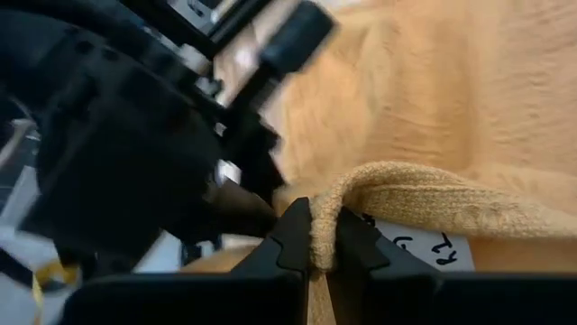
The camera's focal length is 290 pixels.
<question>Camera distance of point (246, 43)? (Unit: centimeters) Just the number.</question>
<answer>45.9</answer>
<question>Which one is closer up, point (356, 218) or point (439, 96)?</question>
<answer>point (356, 218)</answer>
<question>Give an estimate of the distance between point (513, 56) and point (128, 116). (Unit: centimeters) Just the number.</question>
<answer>22.0</answer>
